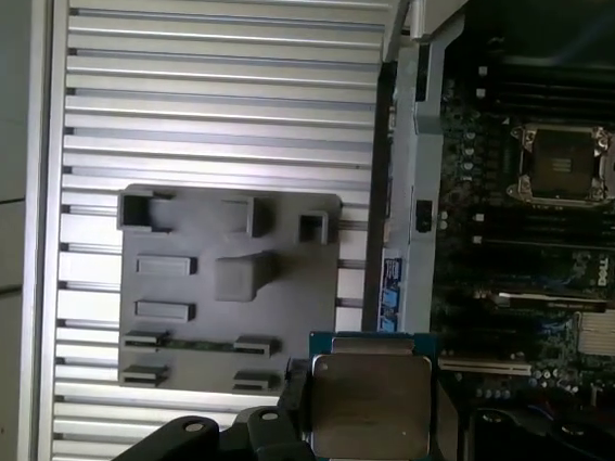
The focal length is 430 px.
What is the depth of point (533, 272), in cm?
41.3
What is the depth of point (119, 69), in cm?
43.2
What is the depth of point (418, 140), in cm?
25.9
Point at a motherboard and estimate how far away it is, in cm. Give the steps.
Location: (566, 146)
Edge pixels: (555, 389), (567, 69)
Apparent size = √((567 − 555)² + (389 − 69)²) = 320 px
Actual size ≈ 30.7 cm
Distance from the camera = focal length × actual size / apparent size = 430 × 30.7 / 320 = 41.3 cm
